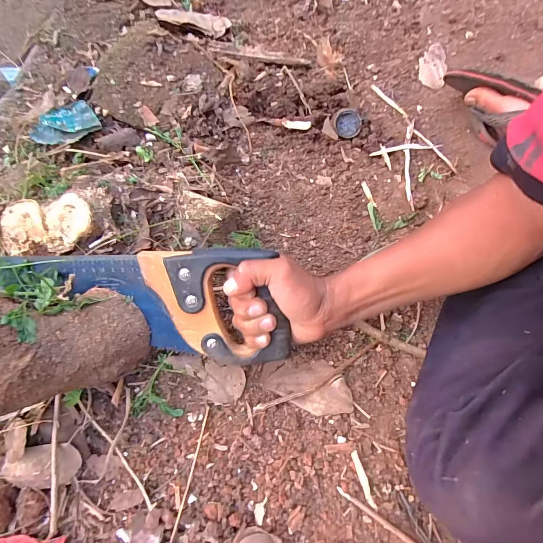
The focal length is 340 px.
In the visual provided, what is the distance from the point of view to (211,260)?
1.019 ft

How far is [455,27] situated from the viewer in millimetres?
559

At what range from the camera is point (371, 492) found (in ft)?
1.068

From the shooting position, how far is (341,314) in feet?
1.044

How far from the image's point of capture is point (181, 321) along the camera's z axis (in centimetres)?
32.3

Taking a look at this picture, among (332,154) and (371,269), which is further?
(332,154)

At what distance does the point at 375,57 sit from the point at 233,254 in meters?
0.437

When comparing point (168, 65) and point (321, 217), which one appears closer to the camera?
point (321, 217)

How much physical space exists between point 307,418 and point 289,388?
35mm

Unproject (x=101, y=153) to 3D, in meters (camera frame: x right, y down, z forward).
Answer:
(-0.228, -0.158, 0.457)

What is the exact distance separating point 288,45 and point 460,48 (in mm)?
275

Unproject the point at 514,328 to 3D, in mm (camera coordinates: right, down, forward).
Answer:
(213, 50, 299)

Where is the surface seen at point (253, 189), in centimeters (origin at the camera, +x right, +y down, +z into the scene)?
(-2.3, -10.6, 43.9)

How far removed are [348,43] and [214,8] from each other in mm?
242

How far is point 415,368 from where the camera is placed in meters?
0.373

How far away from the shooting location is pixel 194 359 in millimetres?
348

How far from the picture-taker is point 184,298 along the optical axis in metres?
0.316

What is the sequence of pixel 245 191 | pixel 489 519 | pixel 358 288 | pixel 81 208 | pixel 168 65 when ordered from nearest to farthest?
pixel 489 519
pixel 358 288
pixel 81 208
pixel 245 191
pixel 168 65

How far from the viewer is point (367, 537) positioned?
1.031ft

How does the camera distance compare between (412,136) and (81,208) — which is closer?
(81,208)

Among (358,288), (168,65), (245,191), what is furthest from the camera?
(168,65)

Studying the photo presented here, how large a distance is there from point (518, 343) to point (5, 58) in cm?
98.2

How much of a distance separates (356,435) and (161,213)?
12.43 inches
